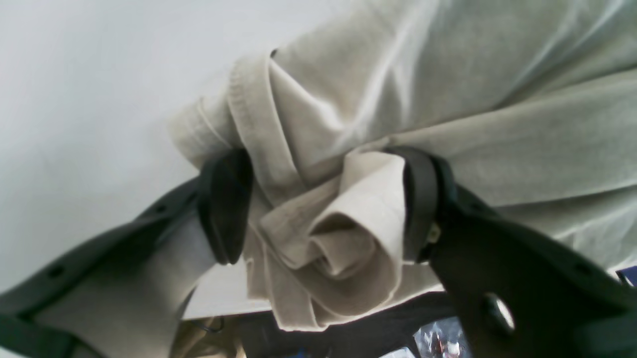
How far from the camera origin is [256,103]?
0.093m

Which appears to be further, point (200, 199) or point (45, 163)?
point (45, 163)

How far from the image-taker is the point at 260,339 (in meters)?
0.503

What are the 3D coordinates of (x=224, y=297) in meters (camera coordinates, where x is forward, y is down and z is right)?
(0.154, 0.066, -0.057)

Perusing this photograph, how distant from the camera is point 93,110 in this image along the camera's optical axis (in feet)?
0.429

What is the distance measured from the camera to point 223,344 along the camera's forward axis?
514 mm

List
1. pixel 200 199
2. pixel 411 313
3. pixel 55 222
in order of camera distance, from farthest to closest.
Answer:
pixel 411 313, pixel 55 222, pixel 200 199

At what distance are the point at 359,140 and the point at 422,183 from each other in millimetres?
32

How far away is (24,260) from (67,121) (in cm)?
12.0

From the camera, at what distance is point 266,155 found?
0.099 m

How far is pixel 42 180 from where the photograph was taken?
15.2 centimetres

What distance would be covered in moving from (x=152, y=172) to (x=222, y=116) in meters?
0.067

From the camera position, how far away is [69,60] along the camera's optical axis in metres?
0.125

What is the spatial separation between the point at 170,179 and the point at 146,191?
0.68 inches

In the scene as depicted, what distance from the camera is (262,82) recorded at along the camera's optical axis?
0.092m

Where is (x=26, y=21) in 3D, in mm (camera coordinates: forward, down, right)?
(123, -75, -139)

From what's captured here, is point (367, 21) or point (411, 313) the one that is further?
point (411, 313)

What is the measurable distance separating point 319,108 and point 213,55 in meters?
0.054

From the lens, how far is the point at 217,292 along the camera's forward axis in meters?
0.154

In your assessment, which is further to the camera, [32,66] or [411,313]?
[411,313]

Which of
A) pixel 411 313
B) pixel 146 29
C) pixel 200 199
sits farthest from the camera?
pixel 411 313

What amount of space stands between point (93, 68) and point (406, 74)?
0.459 feet

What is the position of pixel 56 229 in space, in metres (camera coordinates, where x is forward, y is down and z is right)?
(0.163, 0.030, -0.164)
